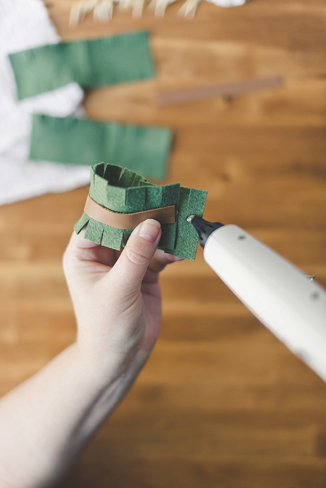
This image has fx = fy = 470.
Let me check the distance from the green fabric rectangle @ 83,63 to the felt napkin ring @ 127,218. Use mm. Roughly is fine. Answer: 287
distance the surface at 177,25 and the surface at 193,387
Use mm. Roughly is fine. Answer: 394
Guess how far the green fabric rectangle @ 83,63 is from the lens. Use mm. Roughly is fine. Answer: 521
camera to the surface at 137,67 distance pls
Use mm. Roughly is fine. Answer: 520
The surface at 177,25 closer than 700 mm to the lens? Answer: yes
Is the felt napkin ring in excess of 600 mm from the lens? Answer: no
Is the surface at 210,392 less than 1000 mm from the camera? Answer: yes
